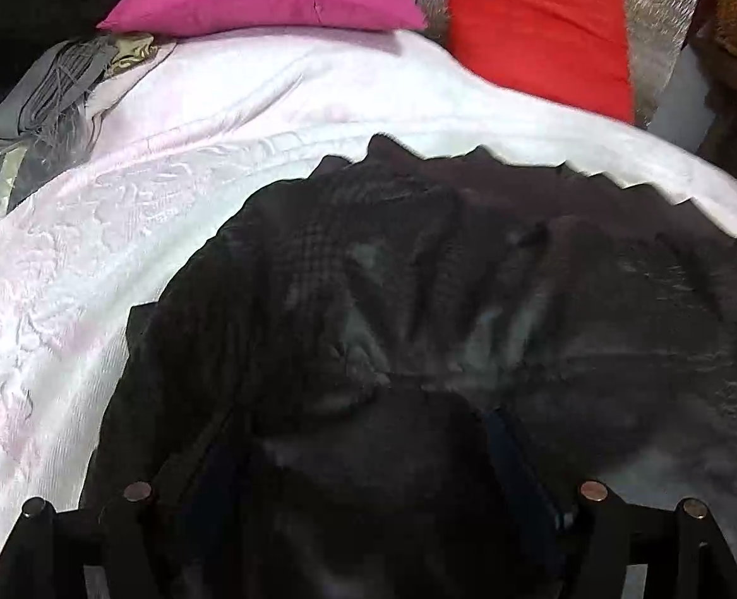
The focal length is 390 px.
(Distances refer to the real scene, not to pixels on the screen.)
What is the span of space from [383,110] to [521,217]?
0.263 m

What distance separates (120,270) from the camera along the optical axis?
0.741ft

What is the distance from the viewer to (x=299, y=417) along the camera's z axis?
0.120m

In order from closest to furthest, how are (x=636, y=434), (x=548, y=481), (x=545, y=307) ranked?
1. (x=548, y=481)
2. (x=636, y=434)
3. (x=545, y=307)

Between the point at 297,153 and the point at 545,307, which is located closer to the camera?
the point at 545,307

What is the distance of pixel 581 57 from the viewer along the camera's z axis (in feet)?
1.727

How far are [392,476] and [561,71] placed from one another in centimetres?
69.8

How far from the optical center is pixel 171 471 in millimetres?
73

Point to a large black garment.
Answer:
(522, 319)

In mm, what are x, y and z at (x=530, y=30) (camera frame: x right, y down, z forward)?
(288, -479, 523)

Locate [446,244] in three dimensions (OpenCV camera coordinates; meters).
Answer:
(0.034, -0.024, 0.165)

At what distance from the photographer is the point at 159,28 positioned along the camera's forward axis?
0.341 m

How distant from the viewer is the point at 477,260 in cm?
16.0

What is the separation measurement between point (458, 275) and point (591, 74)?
660mm

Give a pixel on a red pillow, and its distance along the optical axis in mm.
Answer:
(541, 23), 521 mm

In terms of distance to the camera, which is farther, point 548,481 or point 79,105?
point 79,105

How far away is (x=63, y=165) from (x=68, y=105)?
2.90 inches

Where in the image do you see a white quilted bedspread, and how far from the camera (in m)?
(47, 319), 0.199 m

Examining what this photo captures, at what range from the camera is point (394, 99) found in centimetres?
38.2

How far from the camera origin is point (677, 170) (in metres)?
0.421
